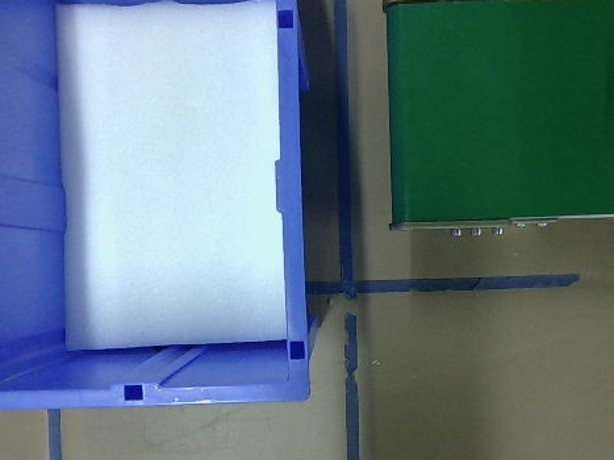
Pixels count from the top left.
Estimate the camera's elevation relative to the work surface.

49.0 cm

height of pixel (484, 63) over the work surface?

7.3 cm

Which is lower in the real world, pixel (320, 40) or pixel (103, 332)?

pixel (320, 40)

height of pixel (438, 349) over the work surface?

0.0 cm

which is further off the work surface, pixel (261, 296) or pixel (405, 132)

pixel (405, 132)

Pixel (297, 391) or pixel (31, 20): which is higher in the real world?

pixel (297, 391)

